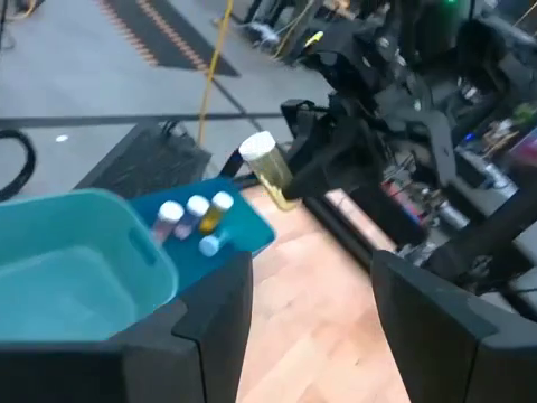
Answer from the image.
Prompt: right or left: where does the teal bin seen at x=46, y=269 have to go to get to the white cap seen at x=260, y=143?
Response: right

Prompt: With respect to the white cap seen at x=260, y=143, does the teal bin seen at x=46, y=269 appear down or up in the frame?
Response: down

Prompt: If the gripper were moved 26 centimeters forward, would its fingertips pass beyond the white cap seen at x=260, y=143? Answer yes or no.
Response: yes

